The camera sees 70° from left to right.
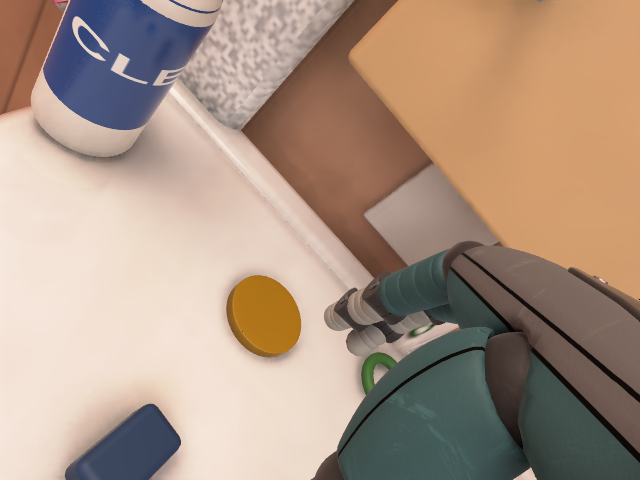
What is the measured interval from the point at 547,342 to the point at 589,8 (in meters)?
0.268

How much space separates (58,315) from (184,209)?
14.1 centimetres

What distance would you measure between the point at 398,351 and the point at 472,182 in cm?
24.0

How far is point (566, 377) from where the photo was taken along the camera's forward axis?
6.2 centimetres

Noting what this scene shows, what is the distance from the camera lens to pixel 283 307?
0.404 metres

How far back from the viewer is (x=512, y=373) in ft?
0.232

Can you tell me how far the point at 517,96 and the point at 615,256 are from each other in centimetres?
13.4

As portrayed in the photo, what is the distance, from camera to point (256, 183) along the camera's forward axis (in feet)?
1.599

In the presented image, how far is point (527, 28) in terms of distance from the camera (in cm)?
27.4

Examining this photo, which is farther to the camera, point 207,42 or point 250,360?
point 207,42

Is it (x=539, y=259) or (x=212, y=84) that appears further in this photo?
(x=212, y=84)

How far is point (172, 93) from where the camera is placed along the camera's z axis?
1.542 ft

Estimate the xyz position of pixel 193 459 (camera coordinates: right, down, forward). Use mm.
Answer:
(-83, 144, 298)

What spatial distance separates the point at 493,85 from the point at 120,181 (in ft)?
0.945

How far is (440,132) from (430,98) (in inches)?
0.98

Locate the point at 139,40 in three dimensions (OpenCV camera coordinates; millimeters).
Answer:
(-111, -123, 280)

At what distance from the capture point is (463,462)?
0.071 m

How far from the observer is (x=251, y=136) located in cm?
58.1

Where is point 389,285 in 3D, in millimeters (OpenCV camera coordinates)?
(22, 14, 142)

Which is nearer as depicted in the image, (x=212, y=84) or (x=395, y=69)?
(x=395, y=69)

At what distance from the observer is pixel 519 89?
0.955ft

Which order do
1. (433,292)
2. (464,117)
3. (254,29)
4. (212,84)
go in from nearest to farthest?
1. (433,292)
2. (464,117)
3. (254,29)
4. (212,84)

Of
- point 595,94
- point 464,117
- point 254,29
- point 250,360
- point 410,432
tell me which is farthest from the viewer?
point 254,29
